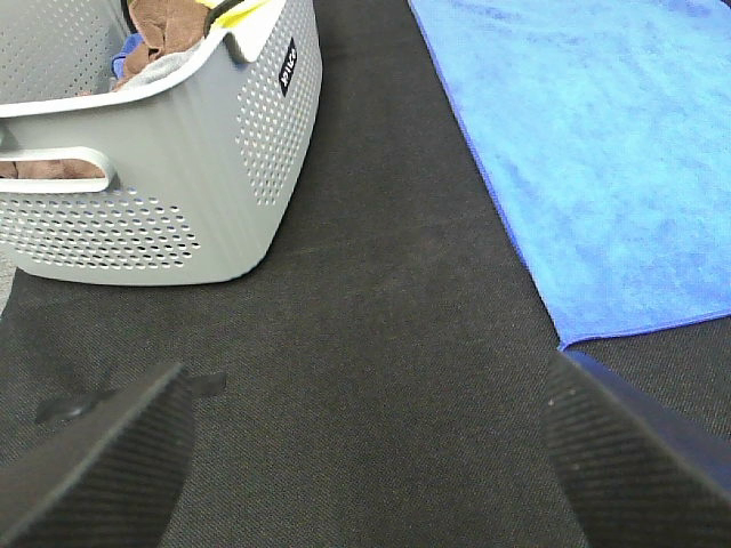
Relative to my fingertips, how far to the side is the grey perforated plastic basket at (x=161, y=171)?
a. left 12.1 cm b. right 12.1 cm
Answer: a
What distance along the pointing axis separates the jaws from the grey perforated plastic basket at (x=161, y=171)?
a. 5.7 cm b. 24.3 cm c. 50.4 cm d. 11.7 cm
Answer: b
